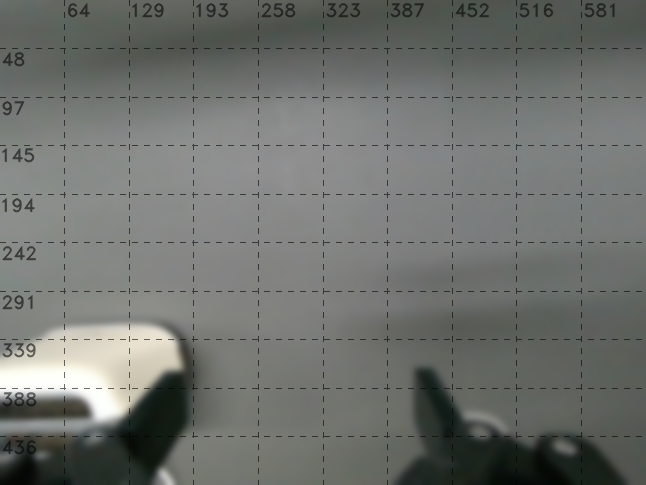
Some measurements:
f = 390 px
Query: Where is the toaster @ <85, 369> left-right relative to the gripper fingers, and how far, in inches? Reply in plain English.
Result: Relative to the jaws, the side-to-side position of the toaster @ <85, 369> is 10.2 inches left.
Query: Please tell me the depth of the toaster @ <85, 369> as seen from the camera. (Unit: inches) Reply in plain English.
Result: The toaster @ <85, 369> sits 17.1 inches from the camera.
